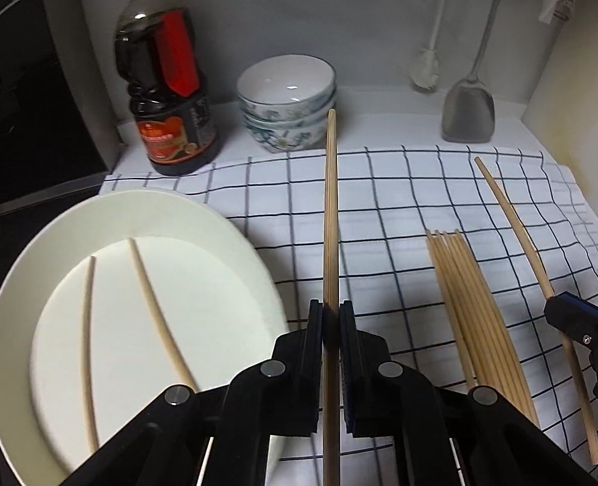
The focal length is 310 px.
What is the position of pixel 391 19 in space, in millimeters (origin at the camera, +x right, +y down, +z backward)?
(115, -298, -316)

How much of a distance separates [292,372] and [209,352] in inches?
6.41

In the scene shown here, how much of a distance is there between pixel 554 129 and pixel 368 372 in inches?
22.13

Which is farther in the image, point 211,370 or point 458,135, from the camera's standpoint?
point 458,135

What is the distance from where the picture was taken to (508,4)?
10.55 inches

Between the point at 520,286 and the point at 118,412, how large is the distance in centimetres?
40.0

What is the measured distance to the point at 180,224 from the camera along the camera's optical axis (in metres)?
0.257

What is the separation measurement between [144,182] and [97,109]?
134 mm

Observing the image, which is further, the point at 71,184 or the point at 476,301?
the point at 71,184

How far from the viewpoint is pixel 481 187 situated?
1.101ft

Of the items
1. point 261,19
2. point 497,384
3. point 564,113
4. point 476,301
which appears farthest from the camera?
point 564,113

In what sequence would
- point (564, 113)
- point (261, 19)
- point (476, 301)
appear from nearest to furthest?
point (476, 301) < point (261, 19) < point (564, 113)

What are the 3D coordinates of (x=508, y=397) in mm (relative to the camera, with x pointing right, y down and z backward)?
(180, 140, -199)

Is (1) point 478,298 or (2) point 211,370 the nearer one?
(2) point 211,370

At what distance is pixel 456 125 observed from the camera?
0.354m

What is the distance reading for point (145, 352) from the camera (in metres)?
0.218

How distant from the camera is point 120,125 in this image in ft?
1.271

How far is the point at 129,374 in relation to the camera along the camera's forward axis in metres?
0.207

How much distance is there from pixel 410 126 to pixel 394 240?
8.76 inches

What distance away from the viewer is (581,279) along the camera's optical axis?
25.4cm

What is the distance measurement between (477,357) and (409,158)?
23.8cm

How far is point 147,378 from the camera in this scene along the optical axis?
20.7 centimetres

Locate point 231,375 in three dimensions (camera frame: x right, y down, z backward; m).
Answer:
(-0.052, 0.099, -0.211)
